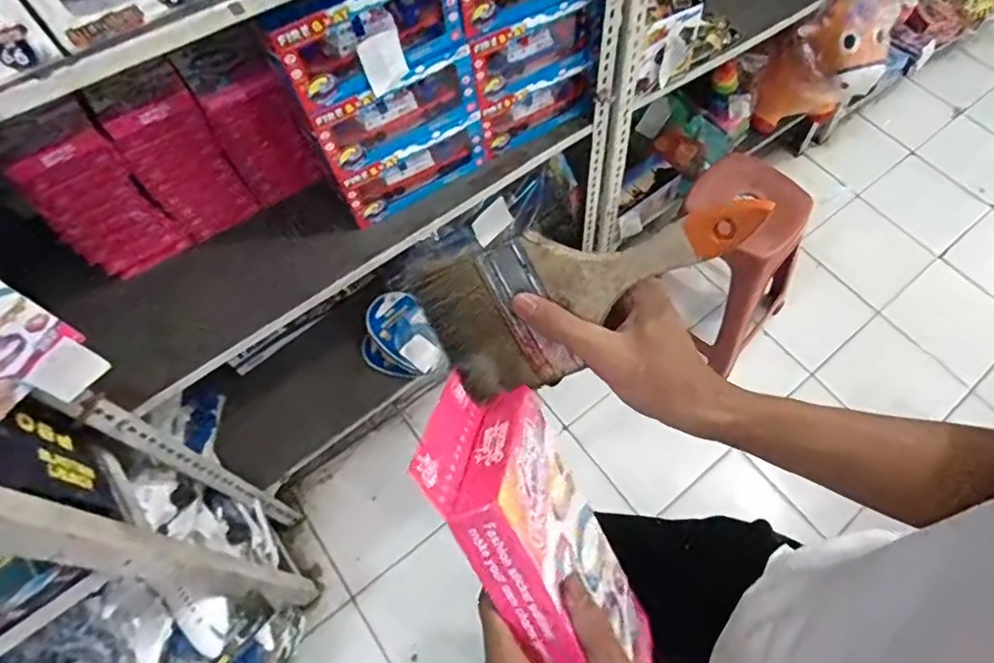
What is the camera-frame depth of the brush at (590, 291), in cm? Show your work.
Edge pixels: (420, 303), (776, 205)
Real size parallel to the image plane ≈ 21.9 cm
Apparent size = √((776 - 420)² + (303 - 205)²) = 369 px
Focal length ≈ 610 px
Distance from the camera = focal length · real size / apparent size = 610 · 21.9 / 369 = 36.2 cm
